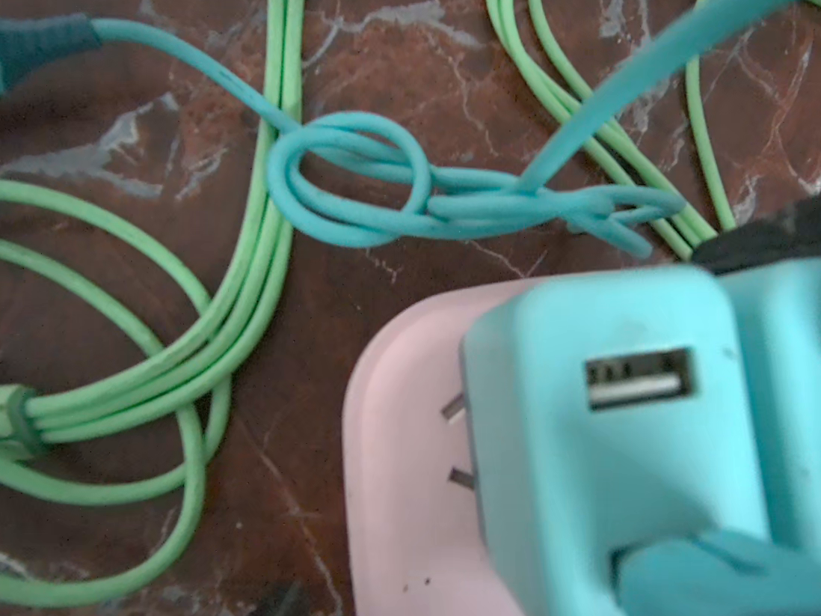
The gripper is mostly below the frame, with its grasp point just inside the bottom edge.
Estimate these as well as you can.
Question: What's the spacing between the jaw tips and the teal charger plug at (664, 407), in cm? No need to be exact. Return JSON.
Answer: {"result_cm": 6}

